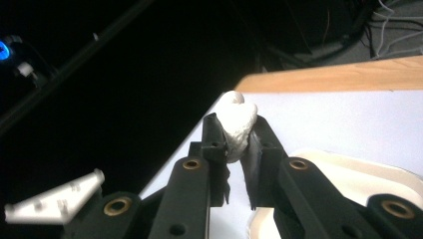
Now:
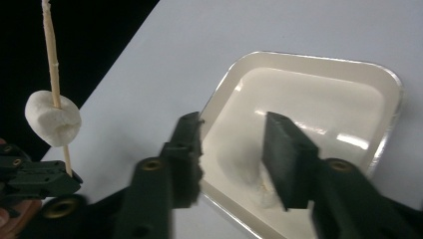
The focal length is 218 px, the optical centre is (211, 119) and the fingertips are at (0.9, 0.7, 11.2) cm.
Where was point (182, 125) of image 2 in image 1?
[277, 213]
